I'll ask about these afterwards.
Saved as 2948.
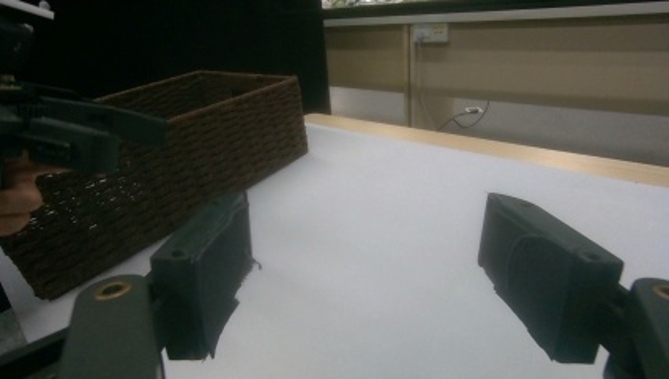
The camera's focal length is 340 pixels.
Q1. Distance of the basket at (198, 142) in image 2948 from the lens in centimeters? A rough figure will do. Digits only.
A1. 41

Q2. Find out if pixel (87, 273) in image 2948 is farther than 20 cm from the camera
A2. Yep

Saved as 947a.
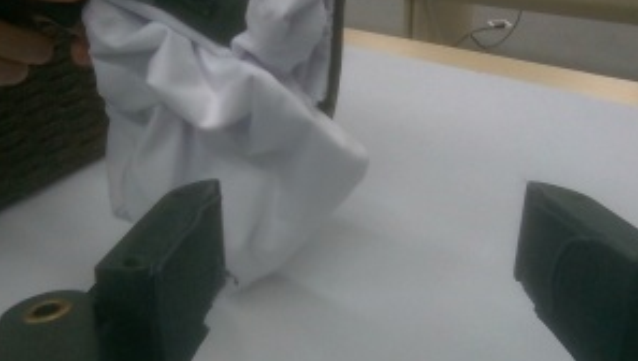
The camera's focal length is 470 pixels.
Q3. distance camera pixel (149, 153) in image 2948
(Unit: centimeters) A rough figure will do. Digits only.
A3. 37

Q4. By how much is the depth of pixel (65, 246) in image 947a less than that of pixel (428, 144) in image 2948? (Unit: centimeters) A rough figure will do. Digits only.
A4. 27

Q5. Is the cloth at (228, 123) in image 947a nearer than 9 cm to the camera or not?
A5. Nope

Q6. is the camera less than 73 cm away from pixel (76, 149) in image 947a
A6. Yep

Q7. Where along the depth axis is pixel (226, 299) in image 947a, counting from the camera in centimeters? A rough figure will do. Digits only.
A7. 27

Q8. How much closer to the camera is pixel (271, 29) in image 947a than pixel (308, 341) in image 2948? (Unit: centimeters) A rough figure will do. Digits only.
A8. 7

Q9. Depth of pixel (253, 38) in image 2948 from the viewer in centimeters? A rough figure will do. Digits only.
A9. 107

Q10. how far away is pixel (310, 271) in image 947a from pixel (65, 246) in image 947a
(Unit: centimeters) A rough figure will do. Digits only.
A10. 17

